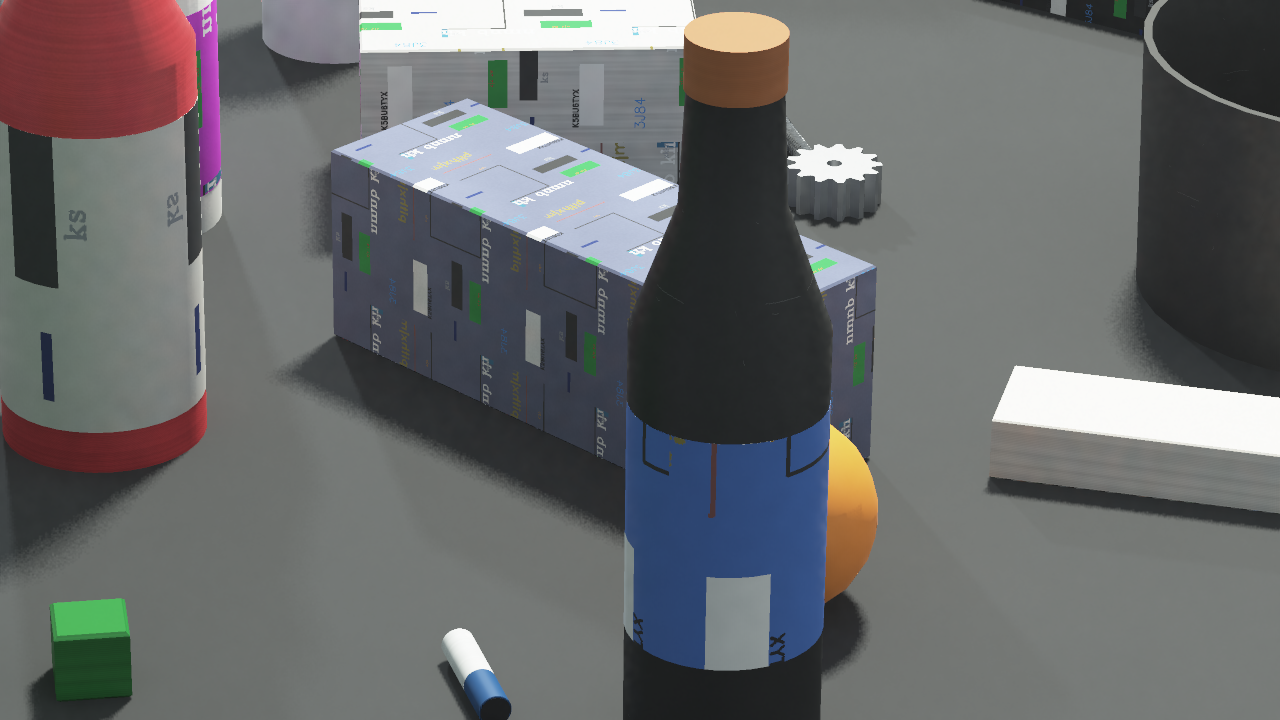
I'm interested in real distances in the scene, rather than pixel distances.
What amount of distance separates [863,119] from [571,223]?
287 mm

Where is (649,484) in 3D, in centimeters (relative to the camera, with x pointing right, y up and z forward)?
(0.3, -3.6, 145.0)

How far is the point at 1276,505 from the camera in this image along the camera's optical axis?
1.641 meters

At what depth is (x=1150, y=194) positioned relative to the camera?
176.8 centimetres

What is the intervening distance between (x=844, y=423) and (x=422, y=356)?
0.520 feet

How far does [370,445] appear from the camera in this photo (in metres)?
1.679

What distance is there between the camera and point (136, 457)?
5.445 ft

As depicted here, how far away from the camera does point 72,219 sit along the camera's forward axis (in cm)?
161.8

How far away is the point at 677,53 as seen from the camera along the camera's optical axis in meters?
1.814

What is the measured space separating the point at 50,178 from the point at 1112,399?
0.361 metres

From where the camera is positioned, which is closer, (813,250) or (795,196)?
(813,250)

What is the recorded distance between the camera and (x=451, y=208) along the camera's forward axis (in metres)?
1.686

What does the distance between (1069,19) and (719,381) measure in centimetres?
63.7

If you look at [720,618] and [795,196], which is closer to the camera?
[720,618]

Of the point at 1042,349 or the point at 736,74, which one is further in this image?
the point at 1042,349

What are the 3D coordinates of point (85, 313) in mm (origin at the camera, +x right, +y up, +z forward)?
(-182, 15, 1633)

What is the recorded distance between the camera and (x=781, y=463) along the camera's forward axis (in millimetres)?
1440
